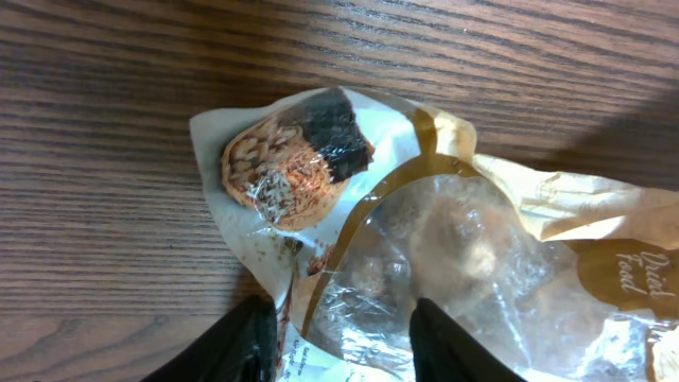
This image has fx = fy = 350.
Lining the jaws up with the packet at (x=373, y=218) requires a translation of 9 mm to the right and 28 mm up.
